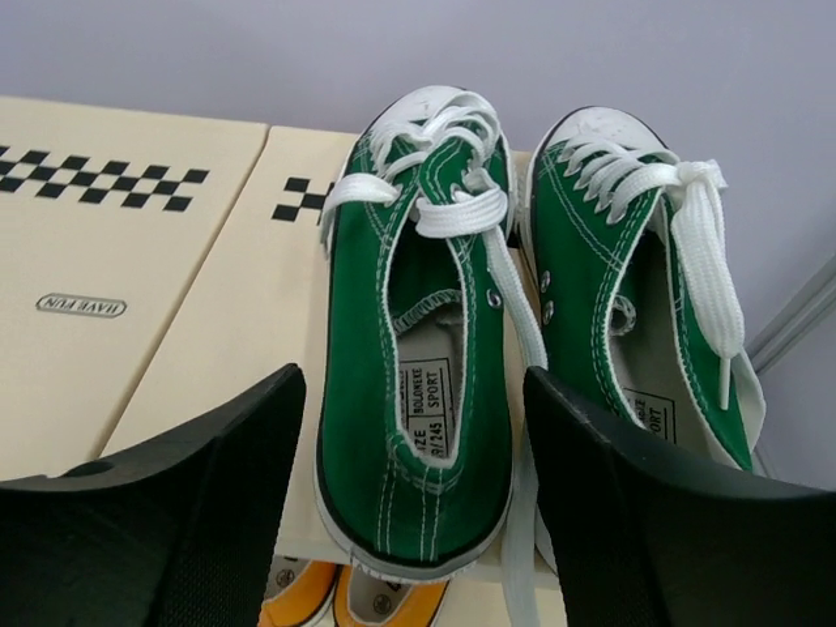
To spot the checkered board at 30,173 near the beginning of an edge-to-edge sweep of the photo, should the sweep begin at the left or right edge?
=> left
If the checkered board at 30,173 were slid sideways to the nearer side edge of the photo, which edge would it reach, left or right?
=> left
